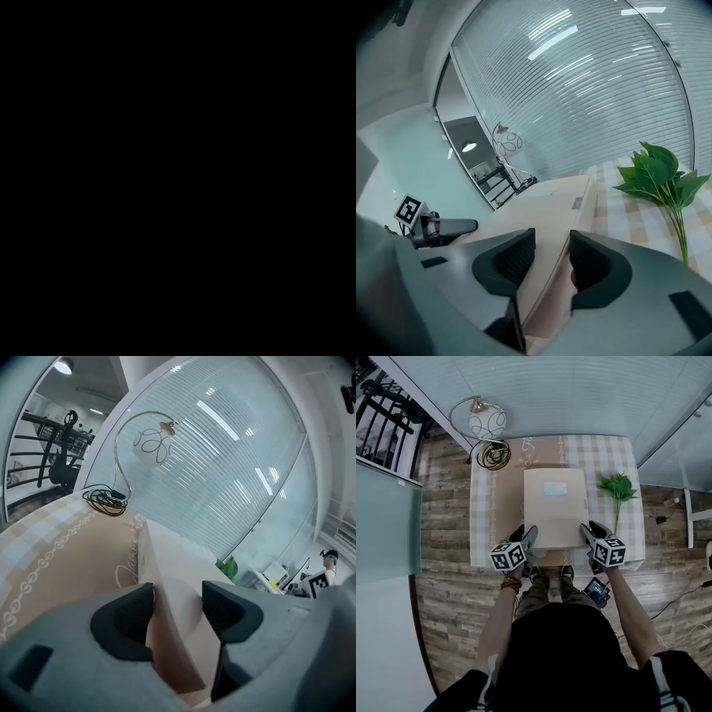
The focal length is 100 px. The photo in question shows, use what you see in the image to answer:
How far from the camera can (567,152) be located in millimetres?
529

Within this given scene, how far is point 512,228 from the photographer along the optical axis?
143 millimetres

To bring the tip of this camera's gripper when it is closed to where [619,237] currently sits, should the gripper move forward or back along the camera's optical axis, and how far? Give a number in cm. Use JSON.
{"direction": "forward", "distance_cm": 2.8}

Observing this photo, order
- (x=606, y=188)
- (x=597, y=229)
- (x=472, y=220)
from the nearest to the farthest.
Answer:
(x=597, y=229), (x=472, y=220), (x=606, y=188)

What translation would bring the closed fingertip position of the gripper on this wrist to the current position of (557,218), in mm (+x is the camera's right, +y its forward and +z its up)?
(21, 19, 0)

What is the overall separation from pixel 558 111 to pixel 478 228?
55.3 centimetres

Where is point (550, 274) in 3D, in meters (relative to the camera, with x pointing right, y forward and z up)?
(0.012, 0.076, -0.089)

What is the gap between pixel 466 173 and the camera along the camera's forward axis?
142.8cm

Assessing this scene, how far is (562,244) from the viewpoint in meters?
0.099

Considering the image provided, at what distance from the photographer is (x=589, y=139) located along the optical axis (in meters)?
0.443

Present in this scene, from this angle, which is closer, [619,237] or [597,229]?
[619,237]

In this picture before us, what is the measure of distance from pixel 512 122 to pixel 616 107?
561 millimetres

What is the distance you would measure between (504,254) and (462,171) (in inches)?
66.30

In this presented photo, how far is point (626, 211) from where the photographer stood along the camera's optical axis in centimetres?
16.9

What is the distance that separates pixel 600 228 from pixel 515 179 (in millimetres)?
733

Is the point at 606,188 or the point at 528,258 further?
the point at 606,188

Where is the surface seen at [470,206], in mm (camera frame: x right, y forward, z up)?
(-929, 1412, -413)

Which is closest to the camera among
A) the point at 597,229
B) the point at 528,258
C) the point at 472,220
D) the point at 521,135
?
the point at 528,258

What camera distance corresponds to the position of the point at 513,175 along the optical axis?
0.836 m

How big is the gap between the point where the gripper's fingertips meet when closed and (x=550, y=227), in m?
0.019

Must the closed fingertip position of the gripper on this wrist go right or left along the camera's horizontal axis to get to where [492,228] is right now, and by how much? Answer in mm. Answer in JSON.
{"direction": "left", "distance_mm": 77}

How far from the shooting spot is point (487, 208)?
1571 mm

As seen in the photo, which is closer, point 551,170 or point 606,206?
point 606,206

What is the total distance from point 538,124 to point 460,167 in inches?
54.50

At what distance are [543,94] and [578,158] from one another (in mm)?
380

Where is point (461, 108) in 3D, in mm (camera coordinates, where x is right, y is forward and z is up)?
(-1348, 1551, 1236)

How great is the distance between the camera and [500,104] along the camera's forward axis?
586 mm
